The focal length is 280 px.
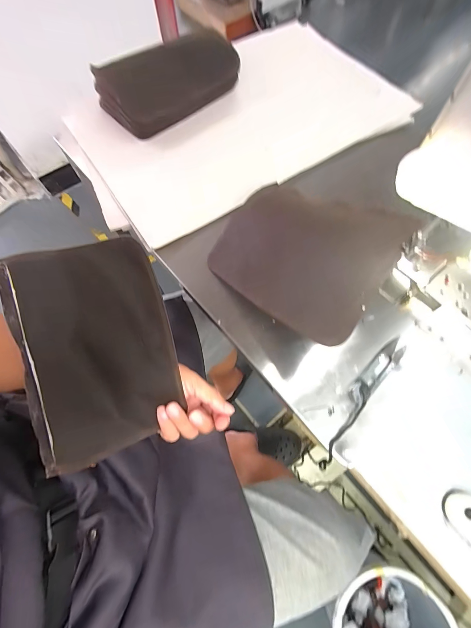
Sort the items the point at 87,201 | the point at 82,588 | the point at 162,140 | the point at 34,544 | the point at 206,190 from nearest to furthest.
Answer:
the point at 34,544, the point at 82,588, the point at 162,140, the point at 206,190, the point at 87,201

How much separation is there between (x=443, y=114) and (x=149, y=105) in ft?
1.478

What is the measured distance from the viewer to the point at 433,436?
34.0cm

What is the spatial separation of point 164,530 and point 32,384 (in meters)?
0.271

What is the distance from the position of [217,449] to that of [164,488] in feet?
0.335

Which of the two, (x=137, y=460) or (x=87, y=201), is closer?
(x=137, y=460)

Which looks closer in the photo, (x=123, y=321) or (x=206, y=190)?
(x=123, y=321)

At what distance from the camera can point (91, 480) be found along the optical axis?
1.104ft

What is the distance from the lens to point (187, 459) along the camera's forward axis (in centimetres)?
45.3

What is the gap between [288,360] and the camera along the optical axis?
0.367 meters

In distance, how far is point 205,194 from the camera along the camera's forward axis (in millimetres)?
557

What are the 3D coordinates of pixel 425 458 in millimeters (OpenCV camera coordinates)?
(224, 170, 328)

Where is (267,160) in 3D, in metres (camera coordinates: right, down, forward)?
(0.069, -0.326, 0.591)

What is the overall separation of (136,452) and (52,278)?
0.243 m

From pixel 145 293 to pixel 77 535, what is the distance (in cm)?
28.0

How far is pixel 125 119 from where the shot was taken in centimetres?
45.6

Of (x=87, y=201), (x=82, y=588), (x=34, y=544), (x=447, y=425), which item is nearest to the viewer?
(x=34, y=544)

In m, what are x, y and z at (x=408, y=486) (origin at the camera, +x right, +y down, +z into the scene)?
(0.194, 0.193, 0.312)

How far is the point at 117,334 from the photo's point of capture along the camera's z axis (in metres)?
0.307

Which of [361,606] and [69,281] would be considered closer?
[69,281]

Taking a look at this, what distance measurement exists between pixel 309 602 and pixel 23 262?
555 mm

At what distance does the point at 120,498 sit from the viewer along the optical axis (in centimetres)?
35.2

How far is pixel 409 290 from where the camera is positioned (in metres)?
0.241
